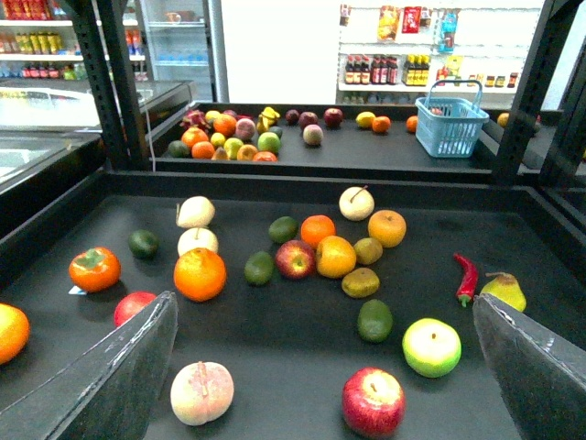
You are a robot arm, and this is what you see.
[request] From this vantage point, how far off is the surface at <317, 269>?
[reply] approx. 774 millimeters
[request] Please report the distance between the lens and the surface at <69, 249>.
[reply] approx. 844 millimeters
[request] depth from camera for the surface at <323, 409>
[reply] approx. 512 millimeters
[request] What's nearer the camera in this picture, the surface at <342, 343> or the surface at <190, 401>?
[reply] the surface at <190, 401>
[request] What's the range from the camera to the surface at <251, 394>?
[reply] approx. 532 millimeters
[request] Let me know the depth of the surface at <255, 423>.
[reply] approx. 493 millimeters
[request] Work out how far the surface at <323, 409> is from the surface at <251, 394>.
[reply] approx. 107 millimeters
